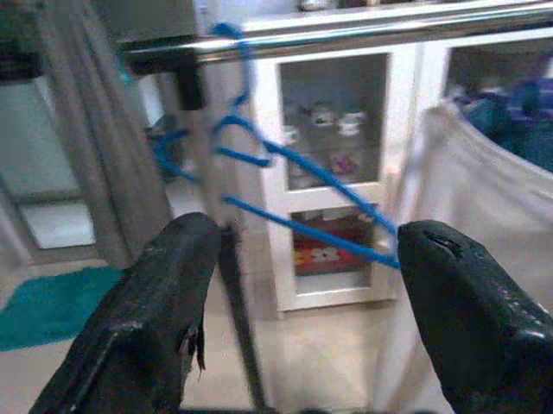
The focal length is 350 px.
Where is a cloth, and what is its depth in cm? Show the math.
Location: (104, 142)
Edges: (62, 141), (134, 118)
Apparent size = sqrt((134 - 62)**2 + (141 - 118)**2) = 76 px
Actual size ~ 20.1 cm
Distance = focal length * actual size / apparent size = 350 * 20.1 / 76 = 92.6 cm
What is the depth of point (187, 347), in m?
0.07
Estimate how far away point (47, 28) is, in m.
0.83
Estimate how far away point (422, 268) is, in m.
0.09
